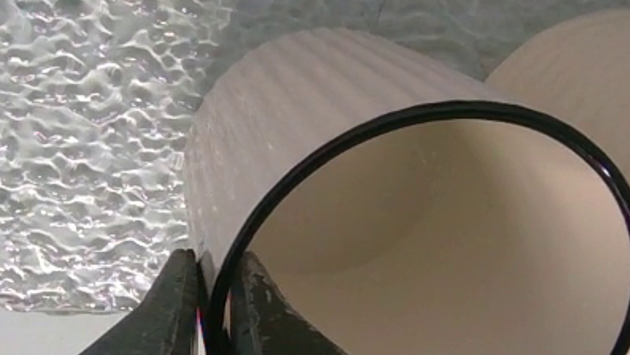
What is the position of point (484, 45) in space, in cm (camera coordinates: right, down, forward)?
(5.3, -4.2, 22.7)

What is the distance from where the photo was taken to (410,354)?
17.6cm

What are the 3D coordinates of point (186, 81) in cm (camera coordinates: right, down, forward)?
(-4.0, -2.9, 20.7)

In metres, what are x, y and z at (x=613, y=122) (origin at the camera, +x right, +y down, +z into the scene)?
(0.070, -0.013, 0.174)

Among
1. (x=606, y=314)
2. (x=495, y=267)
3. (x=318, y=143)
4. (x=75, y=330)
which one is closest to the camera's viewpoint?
(x=318, y=143)

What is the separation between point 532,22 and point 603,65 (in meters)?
0.043

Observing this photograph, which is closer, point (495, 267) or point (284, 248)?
point (495, 267)

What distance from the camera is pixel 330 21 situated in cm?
21.2

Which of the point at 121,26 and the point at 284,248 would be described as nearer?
the point at 121,26

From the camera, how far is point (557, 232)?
0.160 meters

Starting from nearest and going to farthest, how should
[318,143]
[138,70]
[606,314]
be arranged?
1. [318,143]
2. [606,314]
3. [138,70]

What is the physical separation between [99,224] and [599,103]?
0.485ft

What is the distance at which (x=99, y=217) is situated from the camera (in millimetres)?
214

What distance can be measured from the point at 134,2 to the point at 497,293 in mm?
128

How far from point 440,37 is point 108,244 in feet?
0.412

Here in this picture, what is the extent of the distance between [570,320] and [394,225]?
0.077 metres

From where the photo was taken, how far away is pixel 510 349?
16.4cm

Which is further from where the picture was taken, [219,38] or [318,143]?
[219,38]

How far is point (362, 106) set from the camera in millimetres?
125

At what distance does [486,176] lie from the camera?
187 millimetres

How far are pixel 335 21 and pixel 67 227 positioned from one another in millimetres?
107

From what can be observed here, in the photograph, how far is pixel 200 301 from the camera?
124 millimetres

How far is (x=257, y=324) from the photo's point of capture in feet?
0.329
